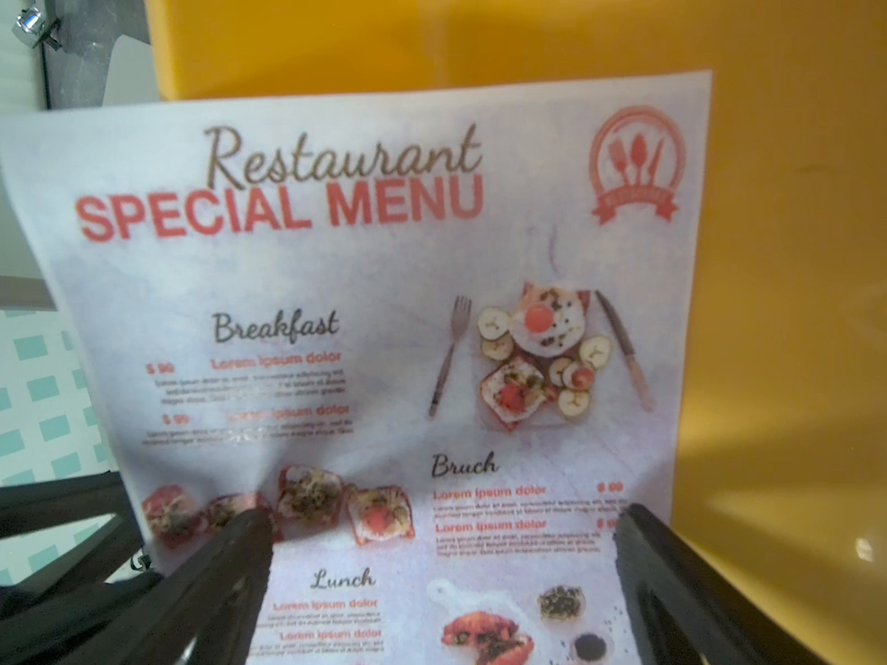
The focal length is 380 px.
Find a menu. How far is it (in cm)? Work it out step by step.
Position in the image: (371, 294)
Edges: (94, 403), (682, 369)
Apparent size = sqrt((682 - 94)^2 + (403 - 369)^2) = 589 px
True size ≈ 14.7 cm
Distance from the camera = focal length * true size / apparent size = 380 * 14.7 / 589 = 9.5 cm
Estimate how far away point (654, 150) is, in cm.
7.9
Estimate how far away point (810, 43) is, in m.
0.07
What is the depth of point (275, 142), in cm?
7.7
